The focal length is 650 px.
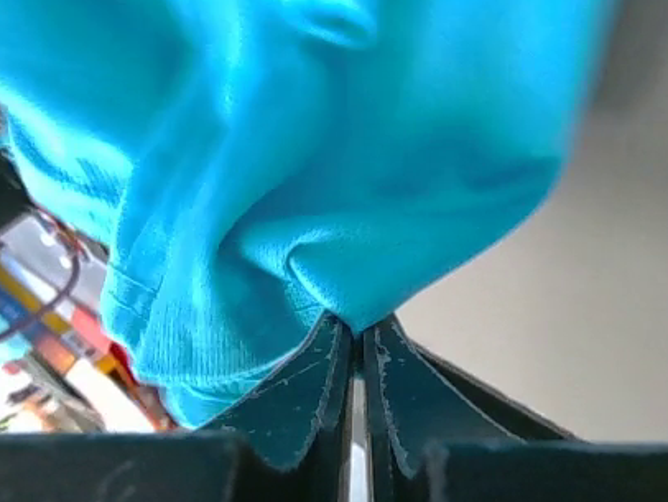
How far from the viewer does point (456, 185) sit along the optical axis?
147 mm

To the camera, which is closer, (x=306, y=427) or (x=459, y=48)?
(x=306, y=427)

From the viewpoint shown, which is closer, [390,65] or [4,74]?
[390,65]

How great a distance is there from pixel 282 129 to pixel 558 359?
12.5 centimetres

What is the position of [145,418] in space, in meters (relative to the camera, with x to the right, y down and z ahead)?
(-0.211, 0.188, 0.749)

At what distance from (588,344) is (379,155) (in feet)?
0.317

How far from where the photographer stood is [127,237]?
17.3 centimetres

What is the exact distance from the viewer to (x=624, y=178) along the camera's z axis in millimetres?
144

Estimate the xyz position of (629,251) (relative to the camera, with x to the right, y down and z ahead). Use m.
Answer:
(0.075, 0.000, 0.158)

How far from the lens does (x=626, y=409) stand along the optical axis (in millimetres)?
207

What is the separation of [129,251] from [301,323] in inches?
2.10

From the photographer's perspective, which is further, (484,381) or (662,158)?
(484,381)

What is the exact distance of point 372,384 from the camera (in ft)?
0.312

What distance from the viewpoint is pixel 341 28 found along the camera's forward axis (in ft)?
0.470

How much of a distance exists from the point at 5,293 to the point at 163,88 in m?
0.774

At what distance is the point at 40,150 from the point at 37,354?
2.206ft

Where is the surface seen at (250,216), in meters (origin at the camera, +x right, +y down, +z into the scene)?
(-0.019, -0.008, 0.154)

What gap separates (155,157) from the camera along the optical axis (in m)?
0.170

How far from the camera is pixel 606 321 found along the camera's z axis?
0.183 metres

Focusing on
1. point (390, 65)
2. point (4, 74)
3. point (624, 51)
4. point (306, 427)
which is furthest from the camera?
point (4, 74)

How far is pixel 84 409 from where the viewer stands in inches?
31.83

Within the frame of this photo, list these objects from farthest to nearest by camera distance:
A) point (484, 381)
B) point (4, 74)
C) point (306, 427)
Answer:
point (484, 381) > point (4, 74) > point (306, 427)

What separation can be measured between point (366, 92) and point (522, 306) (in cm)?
9.5
